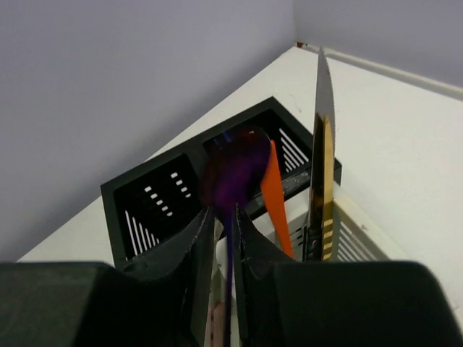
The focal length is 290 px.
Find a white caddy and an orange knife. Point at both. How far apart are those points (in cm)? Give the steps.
White caddy: at (362, 231), depth ≈ 18.1 cm
Orange knife: at (273, 194), depth ≈ 18.3 cm
Gap in the image plane ≈ 6.1 cm
Depth gap = 18.3 - 18.1 = 0.2 cm
Total distance = √(gap in the image plane² + depth gap²) = √(6.1² + 0.2²) = 6.1 cm
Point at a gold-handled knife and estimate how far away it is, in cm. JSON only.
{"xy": [323, 166], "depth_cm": 18.3}
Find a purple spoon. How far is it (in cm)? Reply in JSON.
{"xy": [235, 173], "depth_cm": 16.4}
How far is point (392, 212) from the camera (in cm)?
31.3
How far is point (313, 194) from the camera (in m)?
0.192
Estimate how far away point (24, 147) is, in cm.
36.9
